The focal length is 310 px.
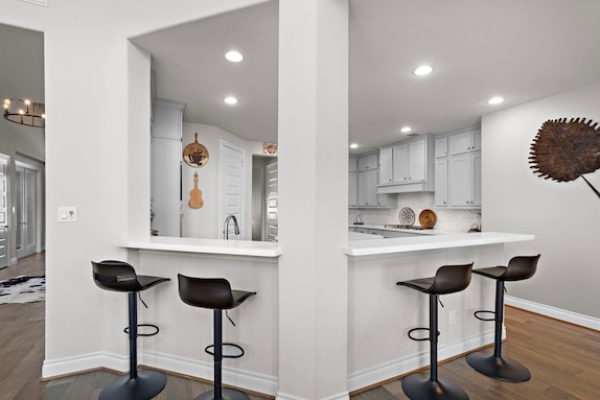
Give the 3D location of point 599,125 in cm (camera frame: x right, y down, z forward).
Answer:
(294, -72, 313)

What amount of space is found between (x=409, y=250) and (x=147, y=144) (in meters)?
2.08

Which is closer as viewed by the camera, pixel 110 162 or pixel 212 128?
pixel 110 162

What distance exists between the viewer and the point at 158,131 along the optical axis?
11.2 ft

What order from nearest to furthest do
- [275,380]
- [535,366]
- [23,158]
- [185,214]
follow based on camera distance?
[275,380], [535,366], [185,214], [23,158]

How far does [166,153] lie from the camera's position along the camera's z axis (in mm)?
3357

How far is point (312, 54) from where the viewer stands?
5.82ft

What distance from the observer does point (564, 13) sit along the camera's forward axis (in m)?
2.06

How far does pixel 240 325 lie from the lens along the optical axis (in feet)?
6.70

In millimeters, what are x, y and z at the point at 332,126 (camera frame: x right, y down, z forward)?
(190, -425, 1826)

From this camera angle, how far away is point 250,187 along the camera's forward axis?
19.7 ft

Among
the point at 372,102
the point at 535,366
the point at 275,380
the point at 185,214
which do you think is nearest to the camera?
the point at 275,380

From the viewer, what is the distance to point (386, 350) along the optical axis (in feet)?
7.06

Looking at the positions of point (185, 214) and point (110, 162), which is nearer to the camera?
point (110, 162)

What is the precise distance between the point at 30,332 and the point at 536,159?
5.51 m

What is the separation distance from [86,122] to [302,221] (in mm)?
1781

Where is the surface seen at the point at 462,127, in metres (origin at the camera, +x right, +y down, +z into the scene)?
(2.44, -1.08, 4.76)

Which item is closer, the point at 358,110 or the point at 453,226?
the point at 358,110

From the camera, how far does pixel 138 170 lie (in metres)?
2.33

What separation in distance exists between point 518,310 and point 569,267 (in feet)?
2.40

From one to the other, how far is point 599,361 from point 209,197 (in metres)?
4.59

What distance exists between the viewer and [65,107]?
7.24 feet

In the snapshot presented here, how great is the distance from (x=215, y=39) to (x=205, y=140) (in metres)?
2.61
